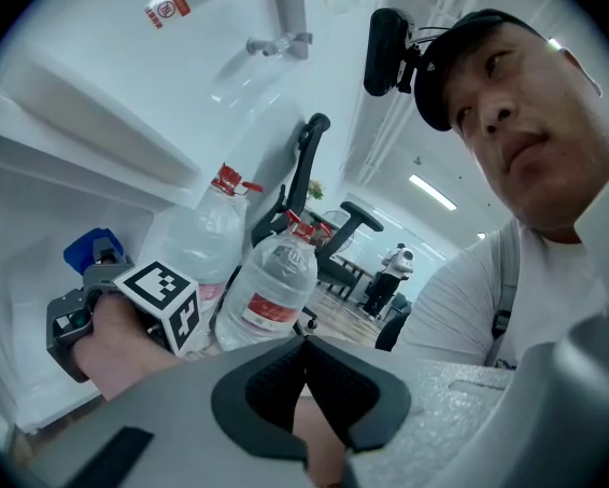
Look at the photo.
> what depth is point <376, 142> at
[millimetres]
Point <376, 142> sits about 2482 mm away.
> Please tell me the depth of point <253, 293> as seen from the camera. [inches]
Roughly 18.0 in from the viewpoint.
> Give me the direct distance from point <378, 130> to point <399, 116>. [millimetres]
789 mm
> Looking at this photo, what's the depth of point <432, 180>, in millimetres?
Somewhere near 3033 mm.
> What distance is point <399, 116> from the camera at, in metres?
It's about 1.798 m away.
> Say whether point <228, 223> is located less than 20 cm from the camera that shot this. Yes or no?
no
